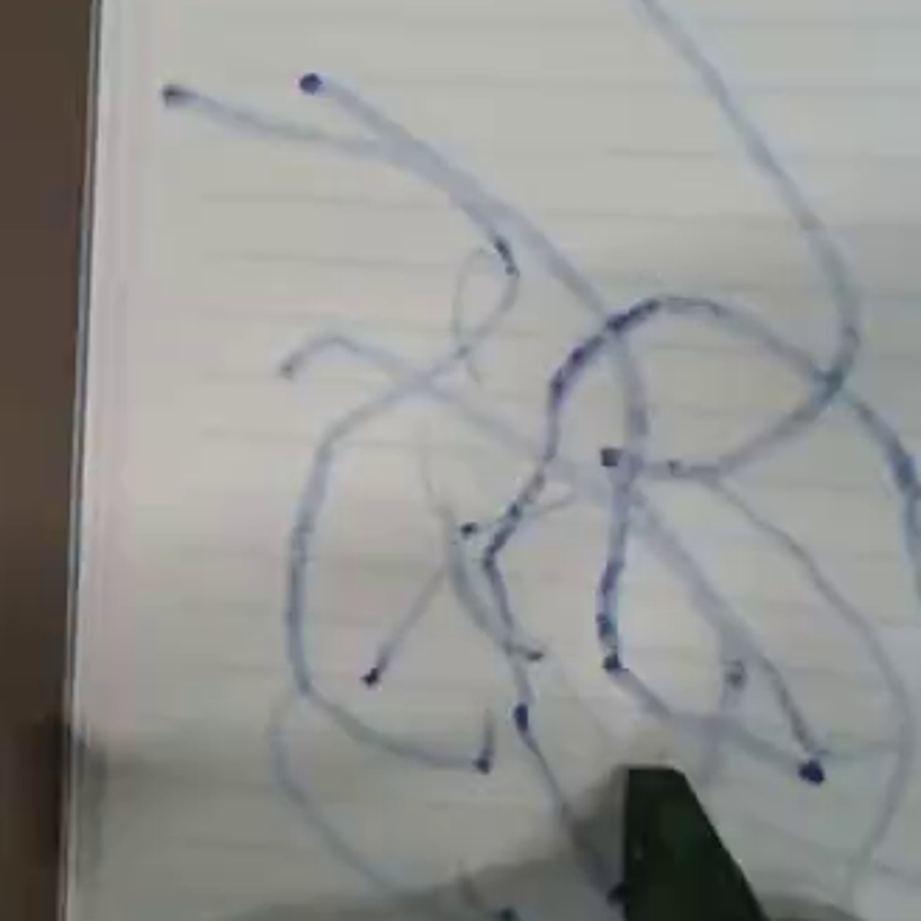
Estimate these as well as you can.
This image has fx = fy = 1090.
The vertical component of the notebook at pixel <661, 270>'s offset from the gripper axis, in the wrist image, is 0.072 m up.
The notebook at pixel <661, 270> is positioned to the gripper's right.
